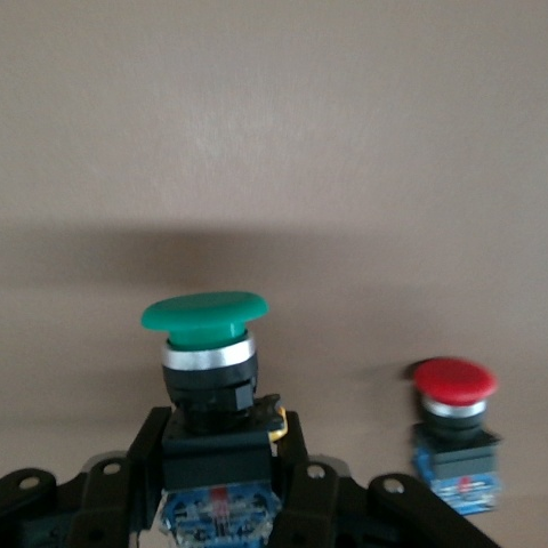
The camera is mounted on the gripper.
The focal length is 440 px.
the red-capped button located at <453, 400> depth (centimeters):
21.8
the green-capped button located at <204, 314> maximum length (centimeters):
3.8
